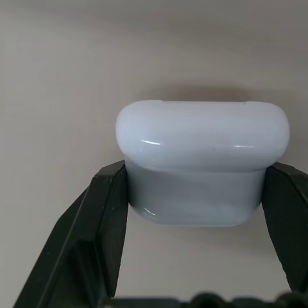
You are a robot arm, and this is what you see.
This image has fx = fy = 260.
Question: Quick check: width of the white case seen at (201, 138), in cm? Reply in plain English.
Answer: The white case seen at (201, 138) is roughly 4.7 centimeters across.

